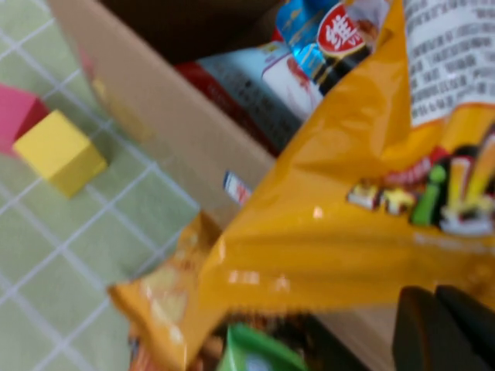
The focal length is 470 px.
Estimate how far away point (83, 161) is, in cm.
31.2
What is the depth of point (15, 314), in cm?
29.5
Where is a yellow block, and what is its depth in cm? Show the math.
Position in the image: (60, 154)
Opposite edges: (40, 175), (82, 133)
Size in the image = √((82 − 40)² + (175 − 133)²) = 59 px
Physical size ≈ 3.7 cm
Depth = focal length × physical size ÷ size in the image = 470 × 3.7 ÷ 59 = 29.5 cm
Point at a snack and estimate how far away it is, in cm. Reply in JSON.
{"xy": [251, 351], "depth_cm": 23.1}
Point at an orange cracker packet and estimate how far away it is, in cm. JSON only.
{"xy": [165, 314], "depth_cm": 27.8}
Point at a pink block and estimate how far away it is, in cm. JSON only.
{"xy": [23, 110], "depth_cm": 31.6}
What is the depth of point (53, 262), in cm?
30.6
